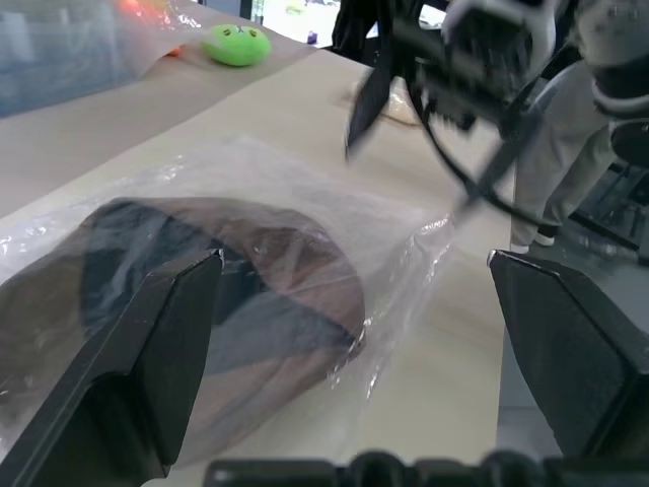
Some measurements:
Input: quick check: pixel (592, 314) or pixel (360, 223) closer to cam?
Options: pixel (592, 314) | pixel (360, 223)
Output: pixel (592, 314)
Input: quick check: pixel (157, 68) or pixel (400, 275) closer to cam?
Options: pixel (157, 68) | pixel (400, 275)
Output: pixel (400, 275)
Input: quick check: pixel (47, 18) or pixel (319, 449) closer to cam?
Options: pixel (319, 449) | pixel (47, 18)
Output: pixel (319, 449)
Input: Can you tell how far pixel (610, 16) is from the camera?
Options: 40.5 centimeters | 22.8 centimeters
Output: 22.8 centimeters
